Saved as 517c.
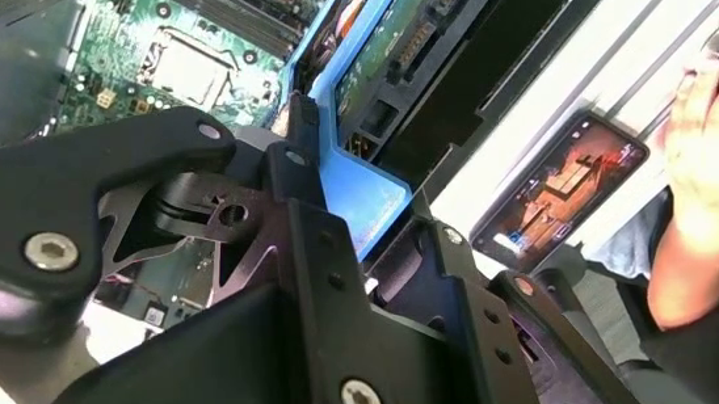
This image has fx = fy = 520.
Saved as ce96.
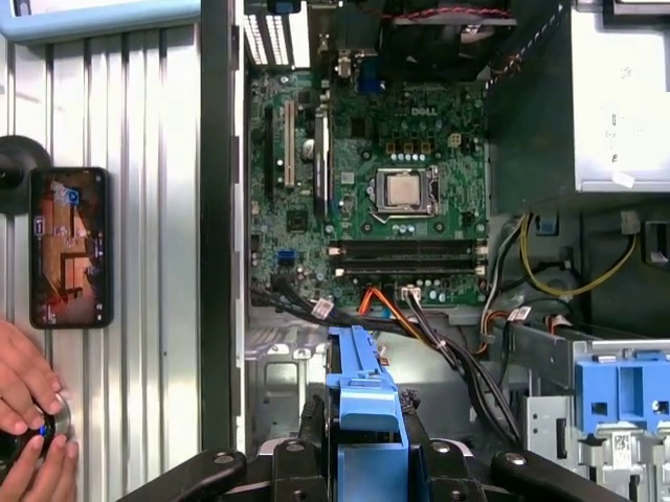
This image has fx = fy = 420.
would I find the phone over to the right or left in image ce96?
Left.

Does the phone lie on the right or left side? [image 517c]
Right.

